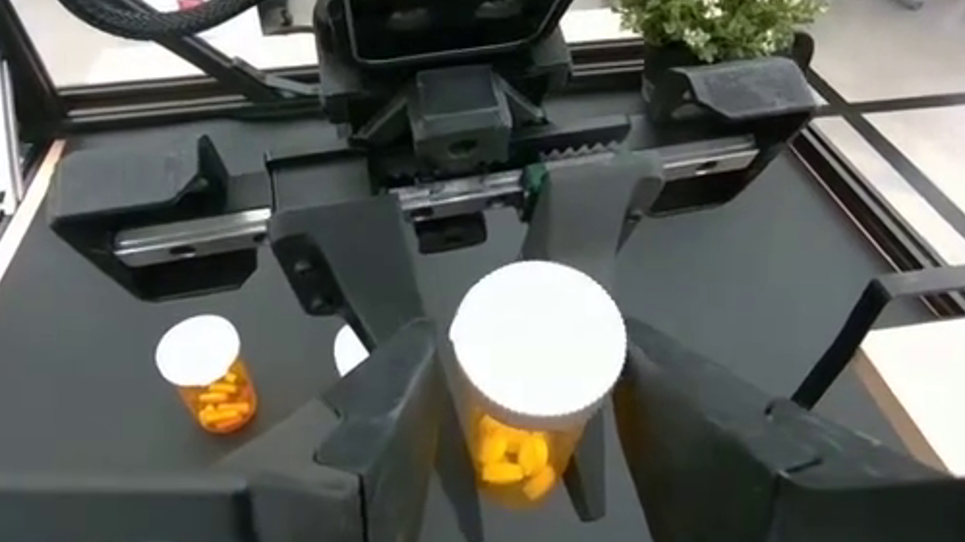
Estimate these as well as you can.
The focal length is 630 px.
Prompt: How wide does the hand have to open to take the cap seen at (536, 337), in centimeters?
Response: roughly 2.6 cm

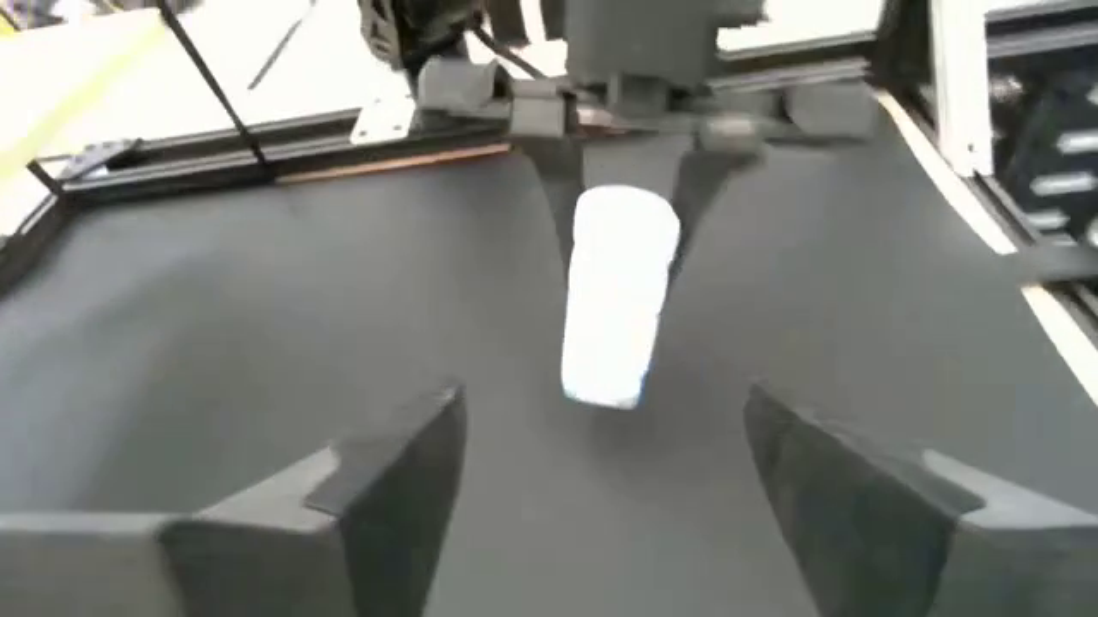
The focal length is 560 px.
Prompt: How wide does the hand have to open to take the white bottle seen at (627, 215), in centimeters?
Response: roughly 4.1 cm

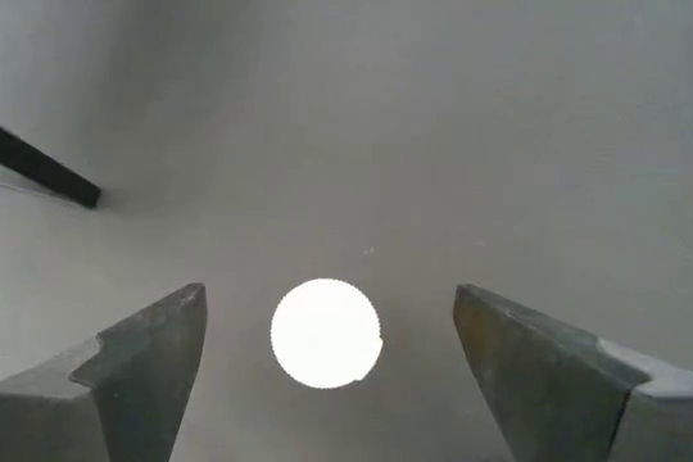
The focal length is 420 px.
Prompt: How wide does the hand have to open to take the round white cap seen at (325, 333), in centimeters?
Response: roughly 2.8 cm

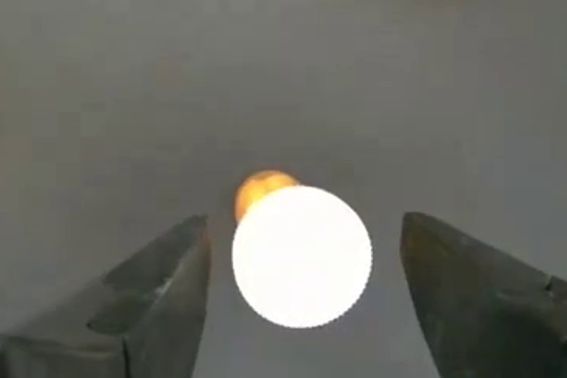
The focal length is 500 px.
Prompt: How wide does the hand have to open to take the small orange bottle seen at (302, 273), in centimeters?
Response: roughly 2.5 cm

